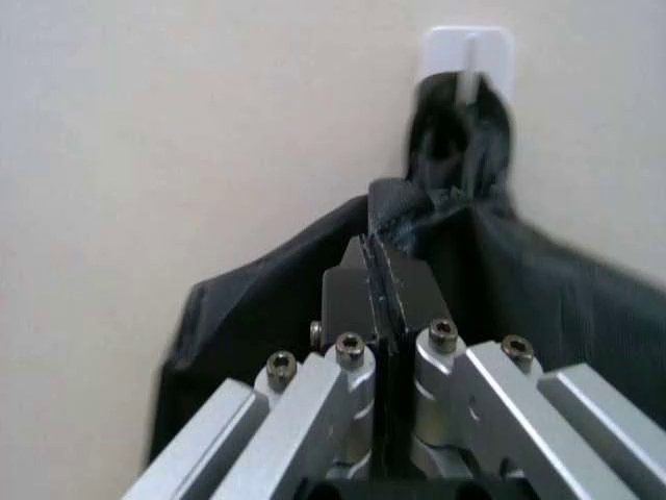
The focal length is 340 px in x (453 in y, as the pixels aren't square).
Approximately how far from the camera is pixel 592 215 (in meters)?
0.18

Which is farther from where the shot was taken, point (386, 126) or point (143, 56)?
point (143, 56)

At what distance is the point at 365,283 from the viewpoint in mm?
114

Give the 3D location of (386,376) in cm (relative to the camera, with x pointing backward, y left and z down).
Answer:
(-9.4, -1.7, 2.6)

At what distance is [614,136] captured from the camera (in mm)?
178

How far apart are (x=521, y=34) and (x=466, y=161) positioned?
8.7 cm

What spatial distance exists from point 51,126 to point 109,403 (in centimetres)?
17.6

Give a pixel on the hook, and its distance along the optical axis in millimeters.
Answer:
(469, 46), 201 millimeters

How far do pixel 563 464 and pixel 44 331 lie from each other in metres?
0.33

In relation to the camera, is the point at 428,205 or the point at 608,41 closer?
the point at 428,205

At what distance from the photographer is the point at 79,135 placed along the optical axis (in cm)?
26.7

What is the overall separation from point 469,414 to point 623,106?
0.599 feet

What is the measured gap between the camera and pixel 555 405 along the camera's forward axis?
0.07 m

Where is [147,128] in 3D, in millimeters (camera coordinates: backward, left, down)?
(-252, 134, -69)

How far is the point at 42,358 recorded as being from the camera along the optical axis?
25.5 centimetres

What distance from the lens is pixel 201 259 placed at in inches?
9.11

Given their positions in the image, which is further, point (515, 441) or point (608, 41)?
point (608, 41)

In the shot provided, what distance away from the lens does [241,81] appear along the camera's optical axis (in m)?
0.24
